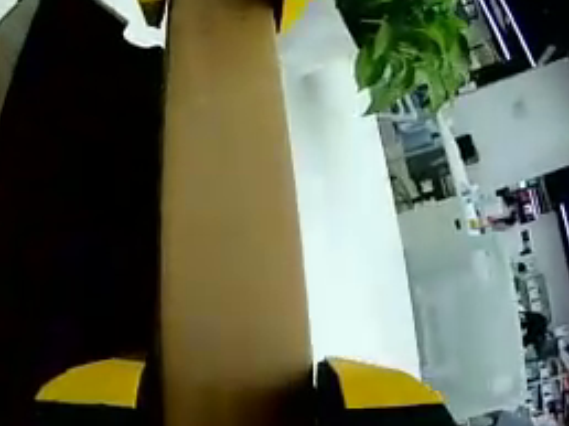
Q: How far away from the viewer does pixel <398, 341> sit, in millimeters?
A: 892 mm.
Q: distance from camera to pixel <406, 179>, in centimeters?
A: 401.7 cm.
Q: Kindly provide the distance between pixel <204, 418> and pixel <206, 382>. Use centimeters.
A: 0.9 cm.
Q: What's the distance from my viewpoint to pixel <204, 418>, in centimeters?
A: 10.3 cm.
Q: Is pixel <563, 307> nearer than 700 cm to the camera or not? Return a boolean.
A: True
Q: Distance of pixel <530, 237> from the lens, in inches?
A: 198.9 in.
